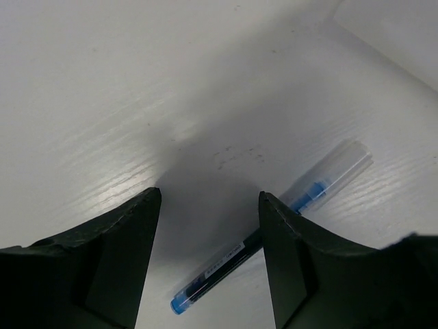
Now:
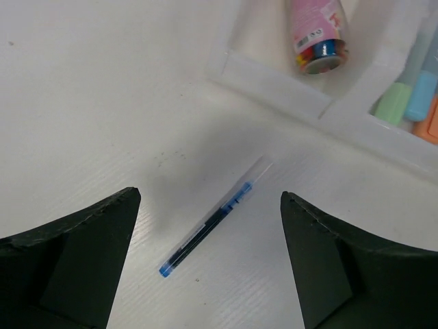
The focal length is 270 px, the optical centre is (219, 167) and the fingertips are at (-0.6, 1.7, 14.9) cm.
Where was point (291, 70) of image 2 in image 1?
out of view
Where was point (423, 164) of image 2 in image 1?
out of view
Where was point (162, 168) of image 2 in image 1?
[224, 172]
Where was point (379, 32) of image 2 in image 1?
out of view
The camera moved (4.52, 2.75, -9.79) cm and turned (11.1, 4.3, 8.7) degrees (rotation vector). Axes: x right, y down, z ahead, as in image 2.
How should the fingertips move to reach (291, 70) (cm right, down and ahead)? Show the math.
Match in image 1: out of view, so can't triangulate
Depth by eye ≈ 25.5 cm
Right of the camera = (x - centre x) * depth / focal length = (291 - 219) * 25.5 / 270 = 6.8 cm
Down from the camera = (y - centre y) * depth / focal length = (70 - 167) * 25.5 / 270 = -9.2 cm
Offset = (right, down, depth) - fingertips = (6.8, -9.2, 25.5) - (-0.6, 1.7, 14.9) = (7.4, -10.9, 10.6) cm
Between the fingers? no
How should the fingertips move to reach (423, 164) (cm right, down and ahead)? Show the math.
Match in image 1: out of view, so can't triangulate
Depth by eye ≈ 23.2 cm
Right of the camera ≈ 17.9 cm
Down from the camera ≈ -0.2 cm
Offset = (right, down, depth) - fingertips = (17.9, -0.2, 23.2) - (-0.6, 1.7, 14.9) = (18.5, -1.9, 8.3) cm
Between the fingers? no
